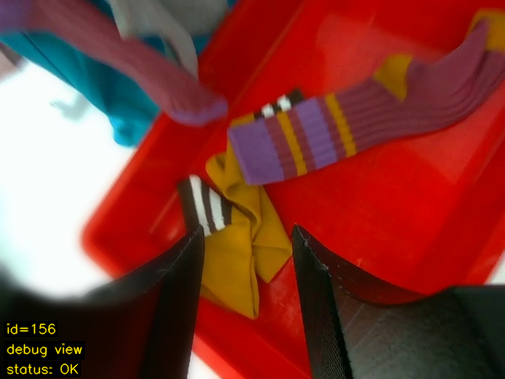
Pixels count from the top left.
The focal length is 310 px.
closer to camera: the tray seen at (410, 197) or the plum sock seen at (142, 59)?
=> the plum sock
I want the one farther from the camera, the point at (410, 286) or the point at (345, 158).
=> the point at (345, 158)
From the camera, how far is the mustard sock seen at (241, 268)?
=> around 290 millimeters
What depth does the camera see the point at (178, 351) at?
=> around 94 millimeters
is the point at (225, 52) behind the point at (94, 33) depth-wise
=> yes
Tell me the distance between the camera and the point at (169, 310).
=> around 84 millimeters
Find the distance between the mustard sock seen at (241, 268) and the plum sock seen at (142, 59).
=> around 196 millimeters
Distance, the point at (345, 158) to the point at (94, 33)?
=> around 240 millimeters
